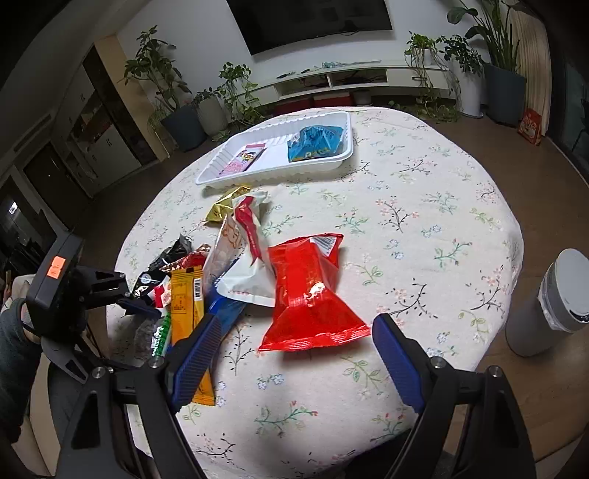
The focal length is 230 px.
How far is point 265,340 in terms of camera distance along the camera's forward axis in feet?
0.505

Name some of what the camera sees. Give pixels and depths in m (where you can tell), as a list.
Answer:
- grey cylinder bin [552,302]
- white tray [272,162]
- blue packet [317,144]: 0.310 m
- red bag [309,291]: 0.159 m
- floral cloth [423,206]: 0.225 m

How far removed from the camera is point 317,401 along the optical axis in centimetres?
14.4

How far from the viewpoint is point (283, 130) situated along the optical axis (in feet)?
1.418

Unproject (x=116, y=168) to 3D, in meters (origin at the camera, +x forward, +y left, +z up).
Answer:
(2.779, 3.096, 1.502)

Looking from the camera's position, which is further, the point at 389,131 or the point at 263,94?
the point at 263,94

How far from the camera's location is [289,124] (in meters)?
0.422

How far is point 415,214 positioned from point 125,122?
3.590 meters

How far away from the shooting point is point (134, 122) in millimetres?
2077

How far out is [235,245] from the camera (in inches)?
10.30

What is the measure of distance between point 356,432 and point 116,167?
4392mm

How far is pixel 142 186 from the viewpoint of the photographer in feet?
7.283

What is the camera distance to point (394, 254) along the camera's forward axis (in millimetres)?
202

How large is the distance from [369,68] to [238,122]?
1.397 m

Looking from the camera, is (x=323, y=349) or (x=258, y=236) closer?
(x=323, y=349)

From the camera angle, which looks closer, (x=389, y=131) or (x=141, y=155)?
(x=389, y=131)

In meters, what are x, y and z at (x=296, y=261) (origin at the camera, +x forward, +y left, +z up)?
(0.183, -0.001, -0.005)

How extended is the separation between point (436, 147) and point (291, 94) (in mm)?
1920
